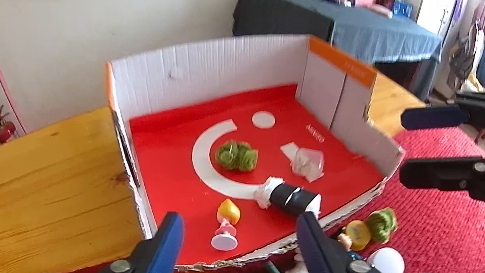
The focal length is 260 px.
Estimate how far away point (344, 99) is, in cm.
32.5
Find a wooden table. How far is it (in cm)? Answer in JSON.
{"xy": [29, 180], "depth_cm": 26.1}
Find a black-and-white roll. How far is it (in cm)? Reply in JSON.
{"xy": [291, 195], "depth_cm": 24.3}
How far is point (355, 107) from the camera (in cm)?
31.0
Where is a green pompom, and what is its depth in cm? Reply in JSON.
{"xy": [233, 155], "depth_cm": 28.4}
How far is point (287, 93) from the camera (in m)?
0.400
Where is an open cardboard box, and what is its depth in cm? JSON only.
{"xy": [205, 62], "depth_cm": 31.2}
